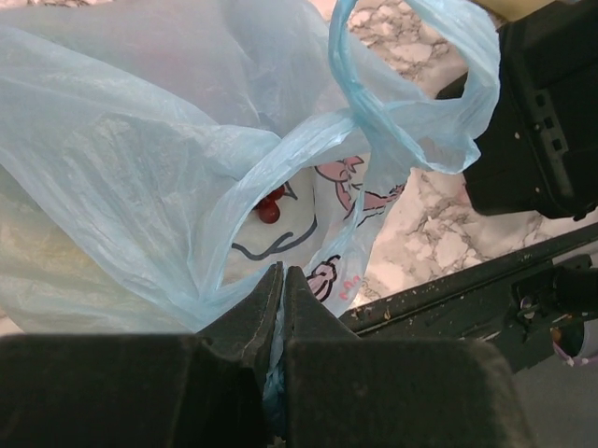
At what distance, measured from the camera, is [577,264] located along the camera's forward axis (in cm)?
56.5

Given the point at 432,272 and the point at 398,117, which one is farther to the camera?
the point at 432,272

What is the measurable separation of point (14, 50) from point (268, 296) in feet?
0.551

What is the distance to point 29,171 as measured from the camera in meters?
0.157

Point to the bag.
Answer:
(121,168)

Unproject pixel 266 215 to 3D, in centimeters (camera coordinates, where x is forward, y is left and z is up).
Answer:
(33.5, 3.2, 1.2)

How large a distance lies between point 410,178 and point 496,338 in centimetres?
23.7

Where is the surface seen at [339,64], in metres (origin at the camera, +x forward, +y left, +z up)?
(0.156, -0.016, 0.070)

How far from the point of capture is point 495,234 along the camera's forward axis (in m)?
0.498

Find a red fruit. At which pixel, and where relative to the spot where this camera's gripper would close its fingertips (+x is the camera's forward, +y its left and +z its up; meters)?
[269, 207], offset (0.186, 0.023, 0.038)

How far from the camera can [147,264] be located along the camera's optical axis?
186 mm

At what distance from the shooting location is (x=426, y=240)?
1.447ft

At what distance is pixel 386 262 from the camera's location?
1.341ft

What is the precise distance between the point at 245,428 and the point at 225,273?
0.265m

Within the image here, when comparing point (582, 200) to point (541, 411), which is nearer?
point (582, 200)

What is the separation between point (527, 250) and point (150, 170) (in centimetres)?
53.3

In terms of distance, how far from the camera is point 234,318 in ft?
0.294

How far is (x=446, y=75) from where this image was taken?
498 mm

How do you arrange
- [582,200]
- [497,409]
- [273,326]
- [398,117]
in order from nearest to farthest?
[497,409]
[273,326]
[398,117]
[582,200]
